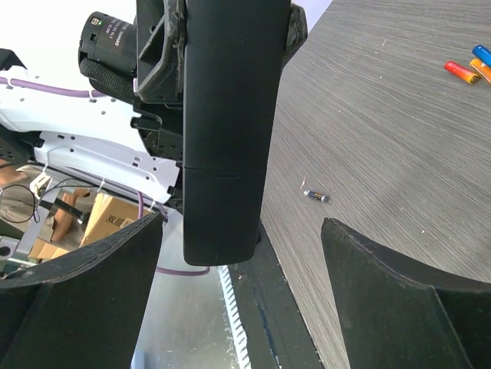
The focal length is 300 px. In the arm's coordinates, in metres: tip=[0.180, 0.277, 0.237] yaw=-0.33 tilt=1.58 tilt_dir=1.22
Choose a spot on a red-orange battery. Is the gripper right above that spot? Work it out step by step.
Red-orange battery: at (468, 76)
Going straight down, the gripper lands at: (241, 220)
Gap right in the image ≈ 0.125 m
Gap up in the image ≈ 0.208 m
Image right, in the arm's axes = (cos(yaw), sin(yaw)) = (cos(-0.33), sin(-0.33)) = (0.946, -0.324)
Image up, in the arm's axes = (-sin(yaw), cos(yaw)) = (0.324, 0.946)
Move = gap right · image right + gap up · image up = 0.125 · (0.946, -0.324) + 0.208 · (0.324, 0.946) = (0.186, 0.156) m
New position = tip + move = (0.180, 0.277) + (0.186, 0.156) = (0.366, 0.433) m
Distance to move = √(0.186² + 0.156²) = 0.243 m
Lined up (within 0.02 m)? 0.243 ≥ 0.02, so no
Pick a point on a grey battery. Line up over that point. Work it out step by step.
Grey battery: at (314, 195)
Going straight down, the gripper lands at: (241, 220)
Gap right in the image ≈ -0.092 m (measured in the arm's xy plane; from this camera angle, the point appears right of the landing spot)
Gap up in the image ≈ 0.183 m
Image right, in the arm's axes = (cos(yaw), sin(yaw)) = (cos(-0.33), sin(-0.33)) = (0.946, -0.324)
Image up, in the arm's axes = (-sin(yaw), cos(yaw)) = (0.324, 0.946)
Move = gap right · image right + gap up · image up = -0.092 · (0.946, -0.324) + 0.183 · (0.324, 0.946) = (-0.028, 0.203) m
New position = tip + move = (0.180, 0.277) + (-0.028, 0.203) = (0.152, 0.480) m
Distance to move = √((-0.028)² + 0.203²) = 0.205 m
Lined up to begin with (within 0.02 m)? 0.205 ≥ 0.02, so no
